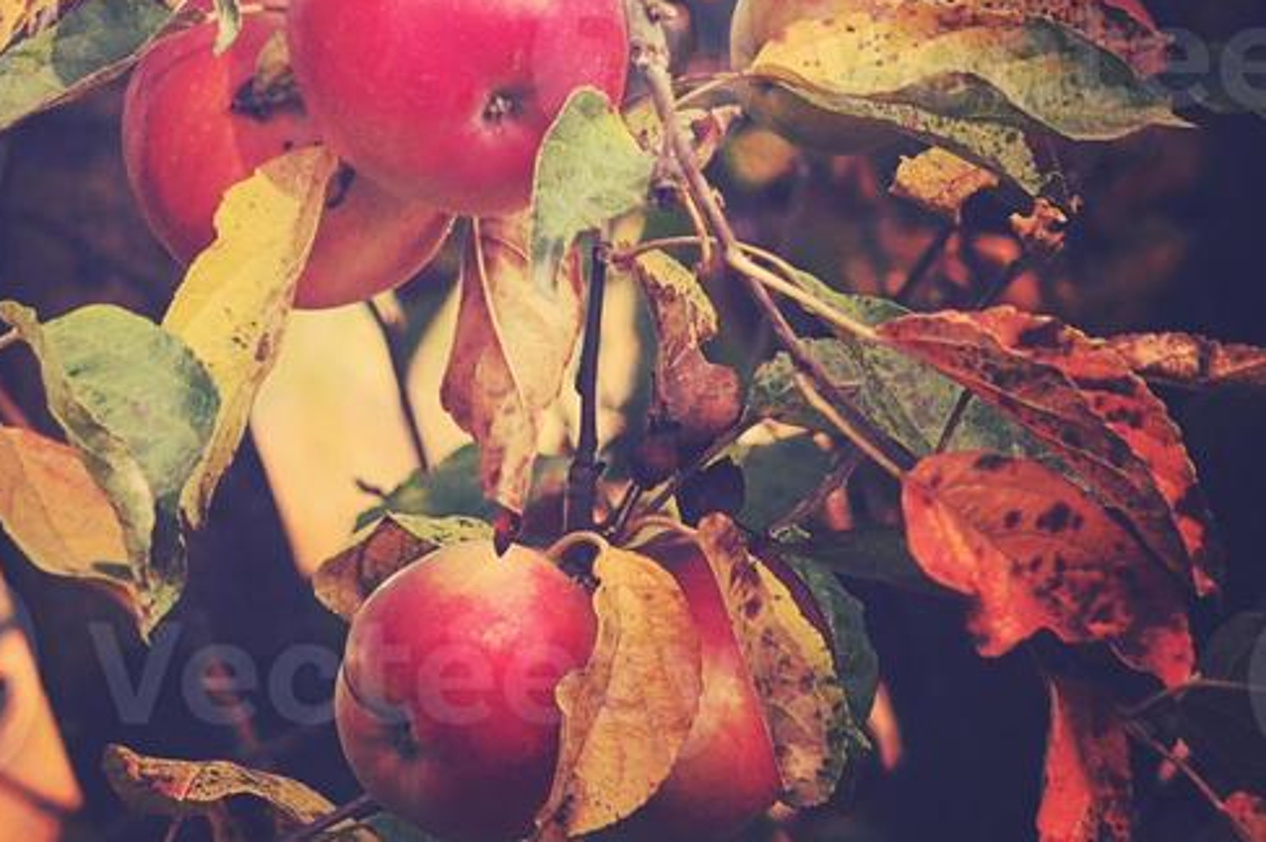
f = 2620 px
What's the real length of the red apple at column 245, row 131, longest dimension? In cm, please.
Roughly 6.8 cm.
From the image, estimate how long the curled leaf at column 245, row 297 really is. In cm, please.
Roughly 7.2 cm.
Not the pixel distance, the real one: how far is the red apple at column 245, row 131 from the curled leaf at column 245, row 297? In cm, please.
Roughly 4.3 cm.
